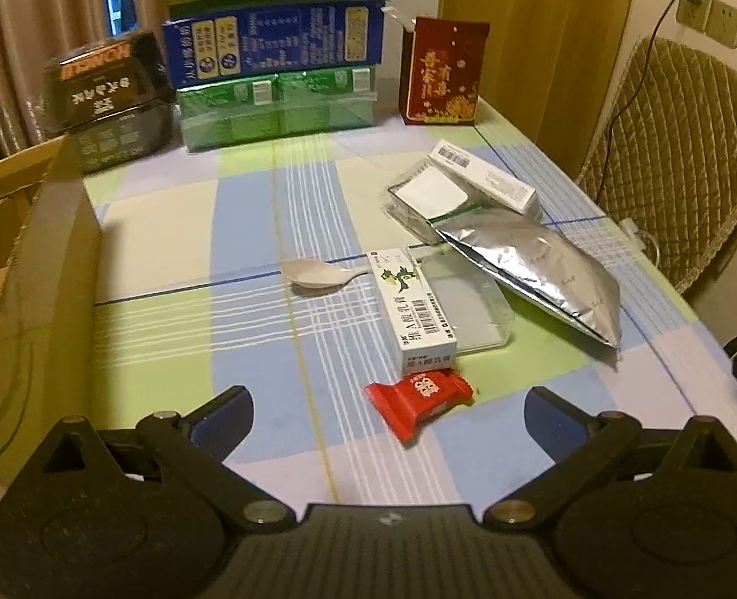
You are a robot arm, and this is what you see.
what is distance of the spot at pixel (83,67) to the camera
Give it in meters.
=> approximately 0.379m
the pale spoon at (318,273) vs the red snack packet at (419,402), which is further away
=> the pale spoon
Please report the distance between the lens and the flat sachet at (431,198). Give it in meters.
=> approximately 0.407m
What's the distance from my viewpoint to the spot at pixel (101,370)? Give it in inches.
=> approximately 11.8in
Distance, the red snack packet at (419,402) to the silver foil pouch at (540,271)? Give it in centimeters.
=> approximately 14.3cm
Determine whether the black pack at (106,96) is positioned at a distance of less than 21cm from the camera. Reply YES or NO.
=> NO
